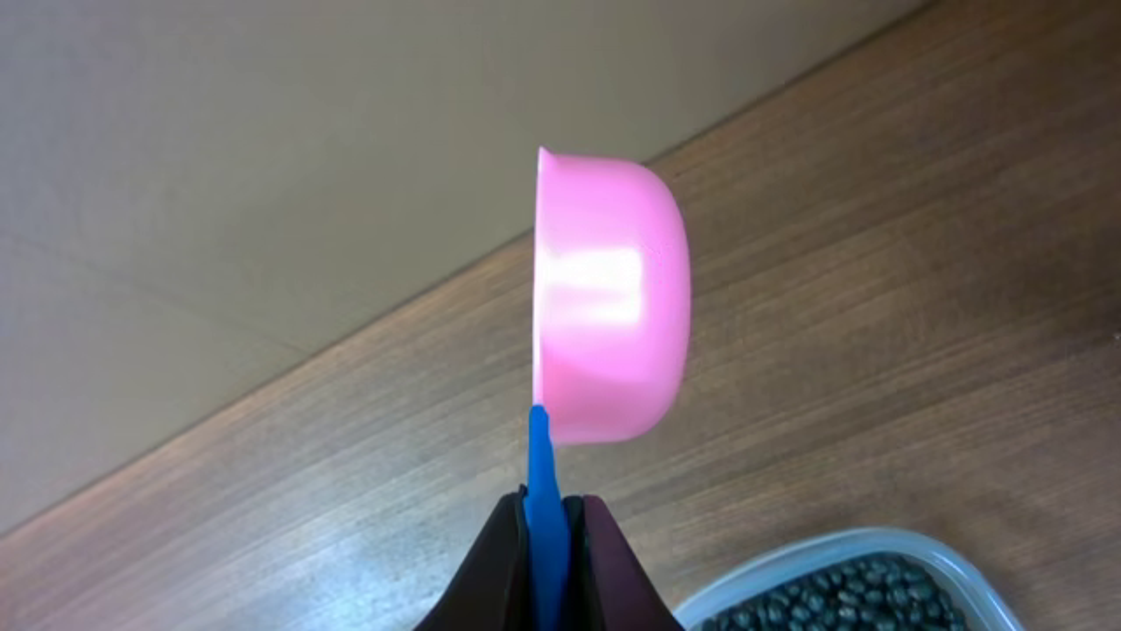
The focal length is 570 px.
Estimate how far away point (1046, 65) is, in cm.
37.2
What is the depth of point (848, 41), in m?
0.42
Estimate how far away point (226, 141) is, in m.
0.31
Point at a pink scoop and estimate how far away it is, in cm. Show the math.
Location: (608, 237)
Edges: (608, 440), (614, 159)
Span in pixels = sqrt((614 - 608)^2 + (440 - 159)^2) = 281 px
Physical span: about 5.9 cm
Distance from the camera = focal length * physical span / span in pixels = 570 * 5.9 / 281 = 12.0 cm
